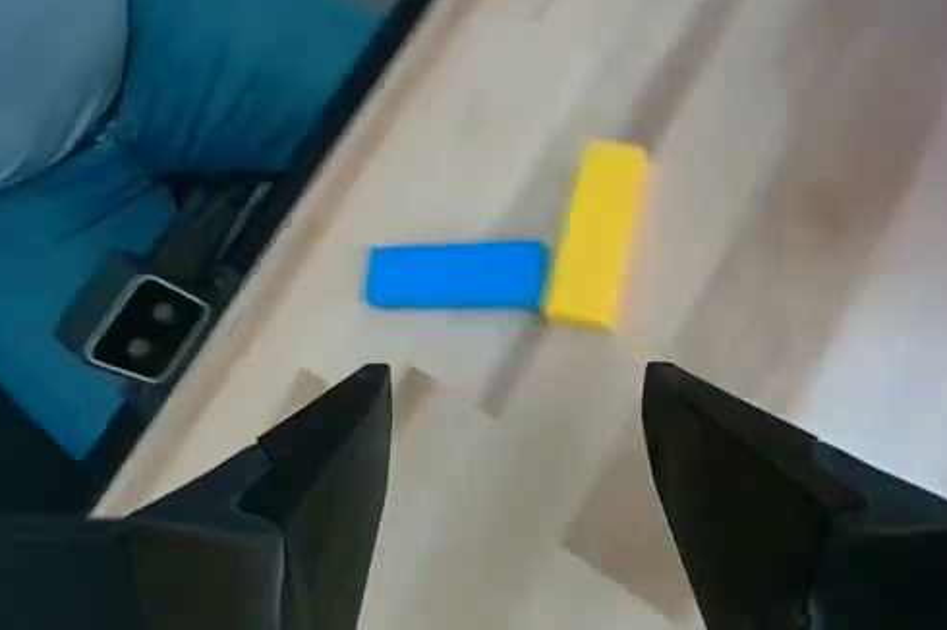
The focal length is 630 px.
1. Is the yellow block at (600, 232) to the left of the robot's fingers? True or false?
false
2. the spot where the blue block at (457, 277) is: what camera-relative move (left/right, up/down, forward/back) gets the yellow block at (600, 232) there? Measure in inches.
left: 2.2 inches, down: 0.7 inches, forward: 0.5 inches
